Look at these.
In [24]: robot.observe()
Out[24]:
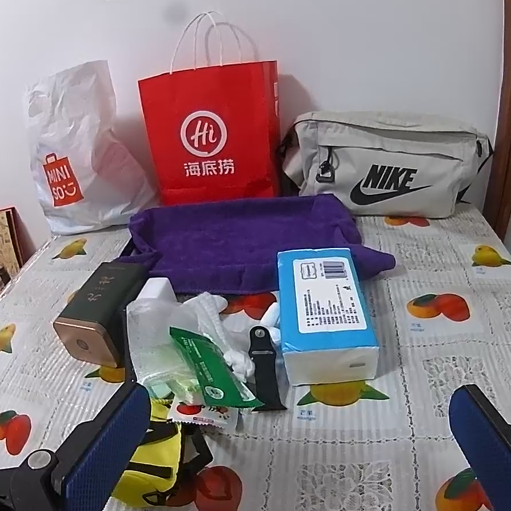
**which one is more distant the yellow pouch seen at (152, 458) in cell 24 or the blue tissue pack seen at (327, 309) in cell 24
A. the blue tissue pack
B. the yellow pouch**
A

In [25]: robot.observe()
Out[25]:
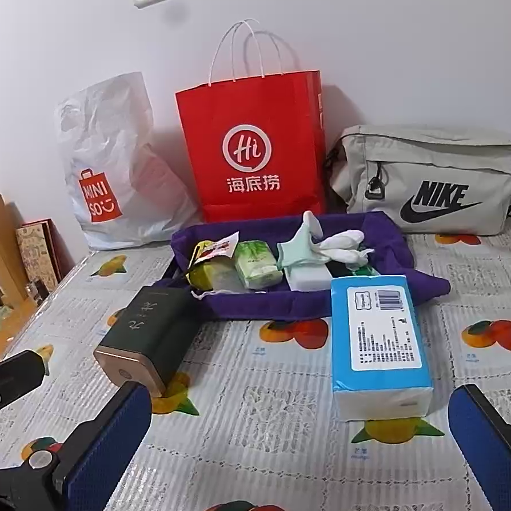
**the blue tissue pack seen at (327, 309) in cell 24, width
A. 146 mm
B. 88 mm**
B

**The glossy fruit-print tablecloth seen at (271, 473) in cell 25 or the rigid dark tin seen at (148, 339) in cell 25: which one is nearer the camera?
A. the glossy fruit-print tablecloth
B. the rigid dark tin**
A

